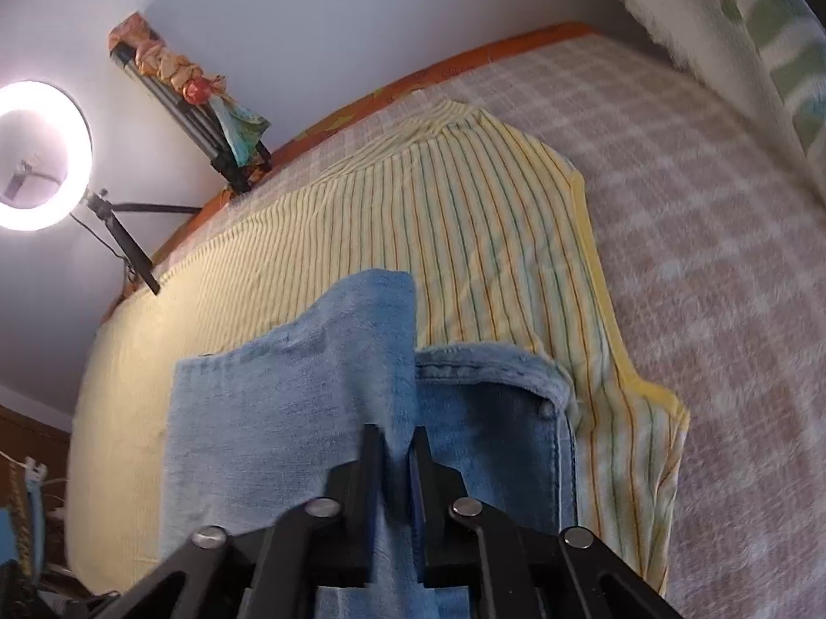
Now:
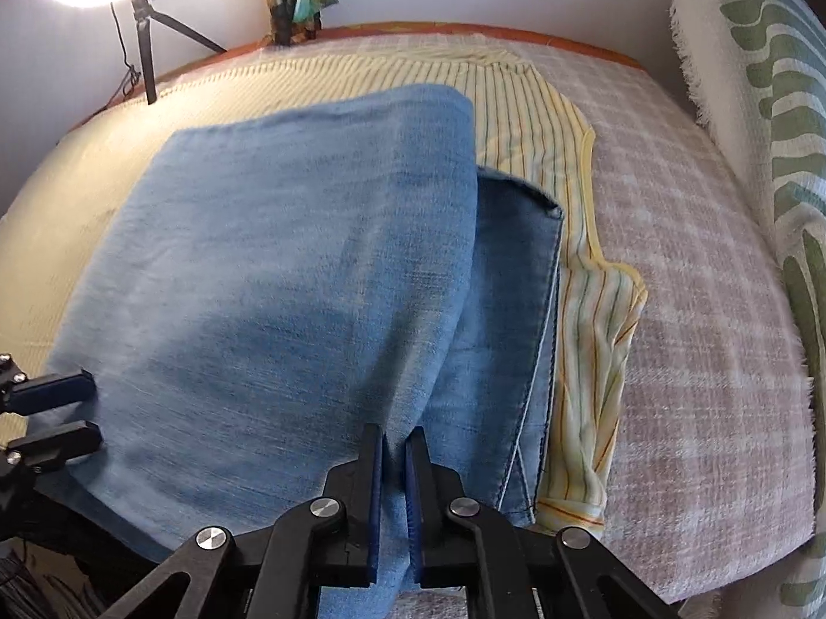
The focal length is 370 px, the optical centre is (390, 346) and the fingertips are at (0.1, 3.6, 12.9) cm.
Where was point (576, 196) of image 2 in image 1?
[586, 293]
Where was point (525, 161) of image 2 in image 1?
[516, 275]
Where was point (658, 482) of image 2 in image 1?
[720, 600]
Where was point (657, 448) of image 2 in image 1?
[718, 570]
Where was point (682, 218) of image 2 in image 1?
[714, 237]
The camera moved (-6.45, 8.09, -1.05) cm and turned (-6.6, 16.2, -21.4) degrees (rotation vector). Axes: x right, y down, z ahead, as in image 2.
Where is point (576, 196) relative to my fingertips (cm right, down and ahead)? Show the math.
Match in image 1: (586, 293)
Lens distortion: too large to triangulate
Estimated depth: about 20.8 cm
Right of the camera: about 12.4 cm
Down from the camera: about -10.0 cm
From the fingertips = (right, down, depth) - fingertips = (12.4, -10.0, 20.8) - (0.1, 3.6, 12.9) = (12.3, -13.6, 7.9) cm
Would closing now pinch that exact spot? no
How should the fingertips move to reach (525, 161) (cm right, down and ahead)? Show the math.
Match in image 1: (516, 275)
Lens distortion: too large to triangulate
Estimated depth: about 22.2 cm
Right of the camera: about 9.5 cm
Down from the camera: about -13.0 cm
From the fingertips = (right, down, depth) - fingertips = (9.5, -13.0, 22.2) - (0.1, 3.6, 12.9) = (9.4, -16.6, 9.3) cm
Would closing now pinch that exact spot? no
